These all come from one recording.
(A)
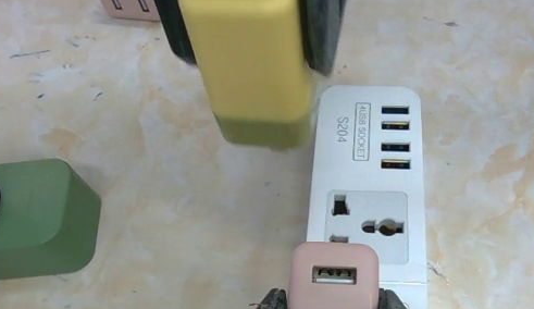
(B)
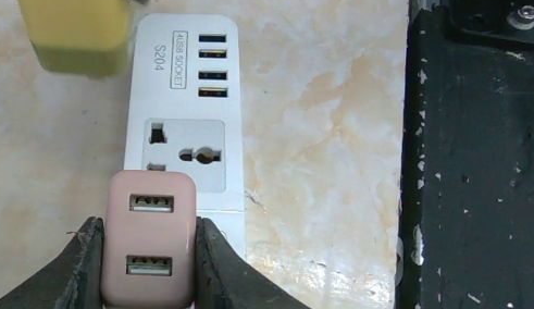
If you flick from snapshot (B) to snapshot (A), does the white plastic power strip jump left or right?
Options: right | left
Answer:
right
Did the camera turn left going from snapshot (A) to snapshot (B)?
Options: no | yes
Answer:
no
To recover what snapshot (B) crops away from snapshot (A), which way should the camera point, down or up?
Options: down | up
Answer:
up
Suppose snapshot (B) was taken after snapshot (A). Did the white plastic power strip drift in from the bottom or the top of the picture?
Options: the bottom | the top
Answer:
the bottom
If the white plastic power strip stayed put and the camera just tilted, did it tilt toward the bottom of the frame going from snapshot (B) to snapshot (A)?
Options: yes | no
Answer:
no
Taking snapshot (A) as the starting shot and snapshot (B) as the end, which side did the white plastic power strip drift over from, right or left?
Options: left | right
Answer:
right
